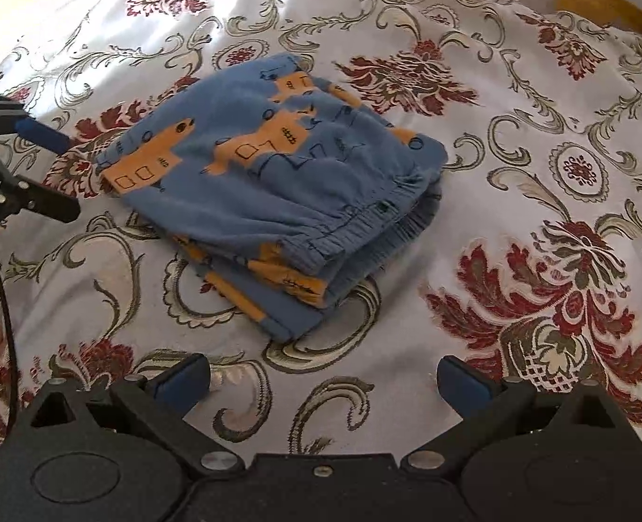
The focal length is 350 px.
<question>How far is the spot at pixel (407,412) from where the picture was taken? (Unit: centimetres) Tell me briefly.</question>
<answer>14.8 centimeters.</answer>
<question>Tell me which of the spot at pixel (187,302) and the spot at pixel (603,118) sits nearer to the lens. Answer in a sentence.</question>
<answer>The spot at pixel (187,302) is closest.</answer>
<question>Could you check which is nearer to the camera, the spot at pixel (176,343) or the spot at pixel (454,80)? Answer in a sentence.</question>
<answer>The spot at pixel (176,343) is closest.</answer>
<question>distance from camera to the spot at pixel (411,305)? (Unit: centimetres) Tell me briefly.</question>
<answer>Roughly 17.7 centimeters from the viewpoint.</answer>
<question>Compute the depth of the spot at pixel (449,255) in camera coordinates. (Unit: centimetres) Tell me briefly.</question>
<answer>Depth: 19.7 centimeters.</answer>
